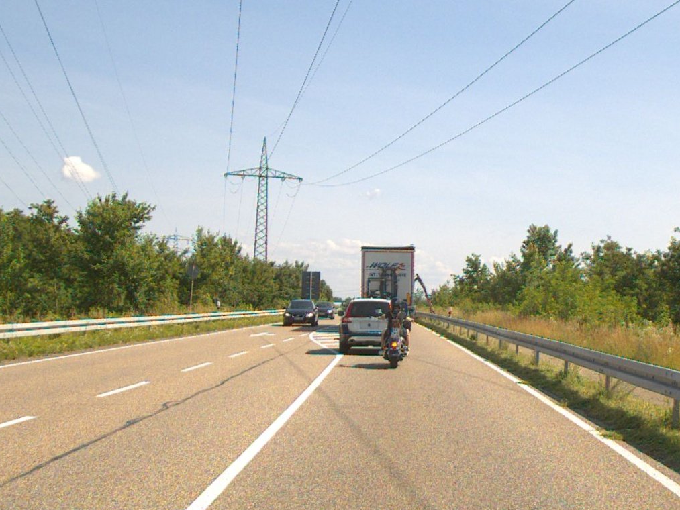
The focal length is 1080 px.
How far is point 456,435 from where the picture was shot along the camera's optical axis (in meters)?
12.3

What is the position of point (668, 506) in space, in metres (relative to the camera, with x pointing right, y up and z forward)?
(2.51, -1.84, 8.08)

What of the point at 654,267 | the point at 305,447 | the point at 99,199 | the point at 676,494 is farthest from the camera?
the point at 654,267

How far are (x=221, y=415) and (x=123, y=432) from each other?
2037mm

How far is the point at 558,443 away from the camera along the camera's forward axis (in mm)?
11610

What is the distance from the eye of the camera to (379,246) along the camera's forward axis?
52.5 meters

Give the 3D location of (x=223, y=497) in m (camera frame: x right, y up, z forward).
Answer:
(-0.90, -1.79, 8.39)

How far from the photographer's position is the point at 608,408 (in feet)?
48.5

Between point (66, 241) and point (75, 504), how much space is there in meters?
41.4

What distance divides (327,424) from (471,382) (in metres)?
7.81

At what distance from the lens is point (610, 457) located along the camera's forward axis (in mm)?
10713

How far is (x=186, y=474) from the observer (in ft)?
31.2

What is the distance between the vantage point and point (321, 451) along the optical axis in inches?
430

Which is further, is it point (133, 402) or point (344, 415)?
point (133, 402)

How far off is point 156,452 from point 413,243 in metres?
42.3

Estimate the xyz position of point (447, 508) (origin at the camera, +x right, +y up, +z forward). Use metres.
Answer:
(0.79, -1.80, 7.95)

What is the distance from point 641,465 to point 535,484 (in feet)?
5.32

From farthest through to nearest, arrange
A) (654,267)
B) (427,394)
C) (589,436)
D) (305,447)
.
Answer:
(654,267) → (427,394) → (589,436) → (305,447)

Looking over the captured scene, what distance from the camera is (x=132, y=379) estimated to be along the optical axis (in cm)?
2047

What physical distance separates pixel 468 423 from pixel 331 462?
12.5 ft

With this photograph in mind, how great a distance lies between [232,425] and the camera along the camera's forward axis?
1319 cm

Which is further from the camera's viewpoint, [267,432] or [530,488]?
[267,432]

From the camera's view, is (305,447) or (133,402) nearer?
(305,447)
